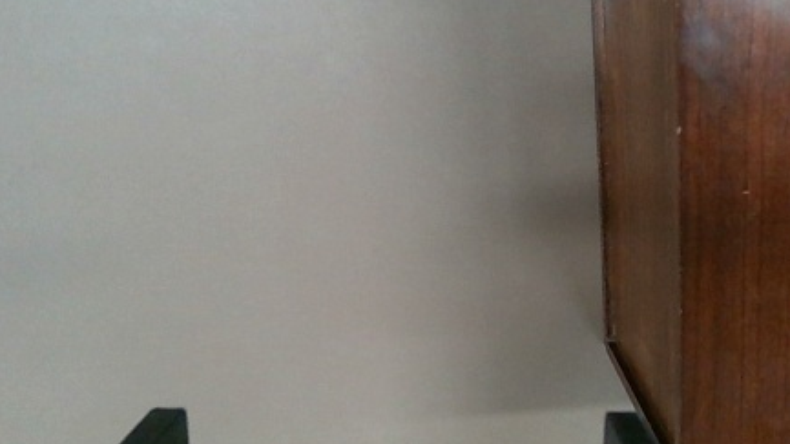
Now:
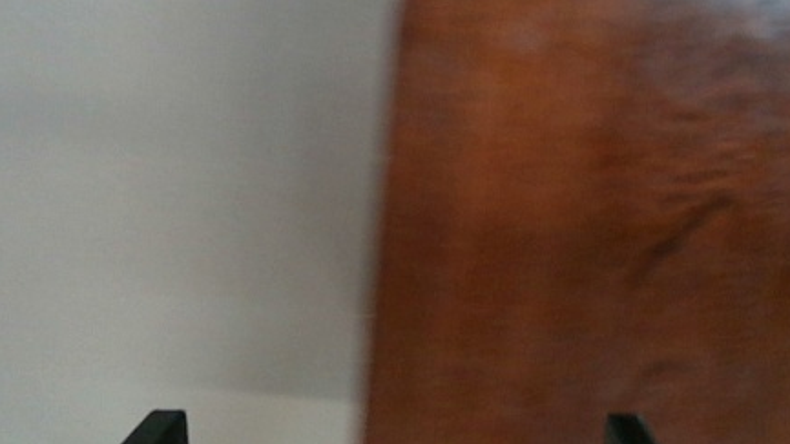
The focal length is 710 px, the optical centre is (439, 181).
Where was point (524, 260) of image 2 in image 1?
out of view
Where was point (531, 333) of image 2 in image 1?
out of view
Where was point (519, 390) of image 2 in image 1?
out of view
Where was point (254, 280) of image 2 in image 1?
[493, 305]
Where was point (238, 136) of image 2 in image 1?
[465, 176]
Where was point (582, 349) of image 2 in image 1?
out of view
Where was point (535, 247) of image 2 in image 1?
out of view
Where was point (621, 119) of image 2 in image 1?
out of view
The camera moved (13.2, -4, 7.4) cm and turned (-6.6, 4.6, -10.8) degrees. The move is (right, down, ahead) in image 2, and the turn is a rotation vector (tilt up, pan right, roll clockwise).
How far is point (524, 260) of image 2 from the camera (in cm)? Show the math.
Match in image 1: out of view, so can't triangulate
Depth ≈ 33.4 cm
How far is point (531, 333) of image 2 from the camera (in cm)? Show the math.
Match in image 1: out of view, so can't triangulate
Depth ≈ 34.7 cm
